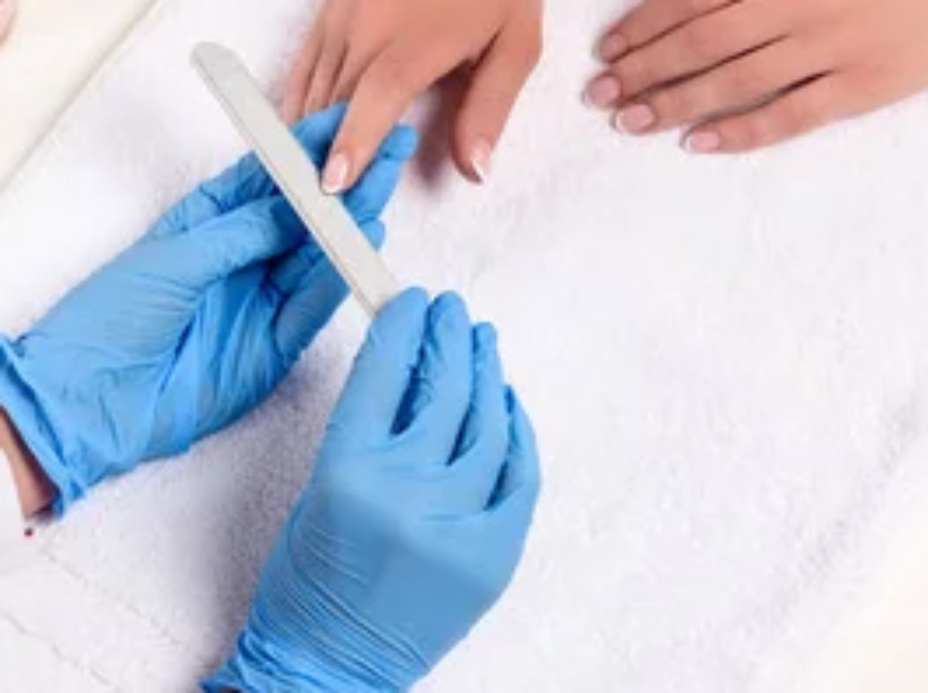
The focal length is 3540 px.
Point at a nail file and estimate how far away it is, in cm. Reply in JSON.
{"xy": [295, 176], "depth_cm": 144.2}
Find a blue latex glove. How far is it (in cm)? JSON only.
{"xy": [393, 533], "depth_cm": 136.3}
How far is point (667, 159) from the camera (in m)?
1.520
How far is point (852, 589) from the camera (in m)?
1.418
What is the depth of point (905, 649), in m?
1.418
